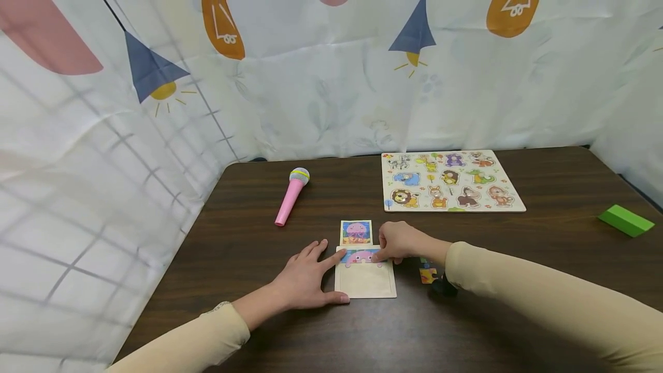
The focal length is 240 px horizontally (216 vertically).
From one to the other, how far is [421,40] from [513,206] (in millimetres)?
424

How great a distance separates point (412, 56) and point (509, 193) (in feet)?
1.302

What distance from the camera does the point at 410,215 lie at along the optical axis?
54.1 centimetres

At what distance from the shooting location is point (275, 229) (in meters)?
0.546

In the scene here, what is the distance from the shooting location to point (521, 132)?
2.097 ft

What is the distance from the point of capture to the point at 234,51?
495mm

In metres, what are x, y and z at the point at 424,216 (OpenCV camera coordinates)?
(0.184, 0.072, 0.530)

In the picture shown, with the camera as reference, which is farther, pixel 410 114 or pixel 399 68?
pixel 410 114

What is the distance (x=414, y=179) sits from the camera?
24.11 inches

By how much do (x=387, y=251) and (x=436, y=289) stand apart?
0.324ft

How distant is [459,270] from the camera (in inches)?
12.62

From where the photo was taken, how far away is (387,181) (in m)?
0.616

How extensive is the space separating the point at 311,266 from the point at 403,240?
16.2cm

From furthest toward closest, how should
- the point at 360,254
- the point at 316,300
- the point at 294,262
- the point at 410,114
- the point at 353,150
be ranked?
the point at 353,150 → the point at 410,114 → the point at 360,254 → the point at 294,262 → the point at 316,300

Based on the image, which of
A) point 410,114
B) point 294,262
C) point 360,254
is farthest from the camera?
point 410,114

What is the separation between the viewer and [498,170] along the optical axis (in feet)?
1.990

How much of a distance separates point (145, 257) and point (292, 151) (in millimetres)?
426

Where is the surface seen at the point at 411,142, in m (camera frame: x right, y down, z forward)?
(0.198, -0.138, 0.675)

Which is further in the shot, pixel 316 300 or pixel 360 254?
pixel 360 254

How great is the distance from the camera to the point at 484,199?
1.781 ft

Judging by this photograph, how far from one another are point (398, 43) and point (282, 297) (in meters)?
0.554

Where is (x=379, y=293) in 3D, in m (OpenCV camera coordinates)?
(0.068, 0.210, 0.424)

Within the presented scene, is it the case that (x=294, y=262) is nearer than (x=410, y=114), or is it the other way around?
(x=294, y=262)
